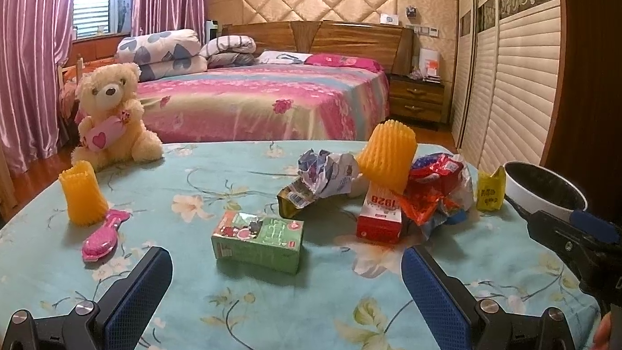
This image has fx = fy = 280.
Q: A laser rangefinder at the camera fires one pulse that strikes both the pink hairbrush and the teddy bear. Does the reflection off the pink hairbrush come back later?
A: no
Q: To put the teddy bear dead centre, is aiming the camera a bit more to the right the correct fix?
A: no
Q: A puck slides from the yellow packet near (489, 191) horizontally toward the left border of the image. Will it go over the image's central vertical line?
A: yes
Q: If the yellow packet near (489, 191) is struck on the side facing away from the pink hairbrush, which way does it get knocked from the camera's view, left or right?
A: left
Q: Suppose the photo is turned upside down. Does the teddy bear end up nearer the bottom than the yellow packet near (489, 191)?
A: yes
Q: If paint floods the photo upward from the bottom, does the teddy bear stay clear of it longer than the pink hairbrush?
A: yes
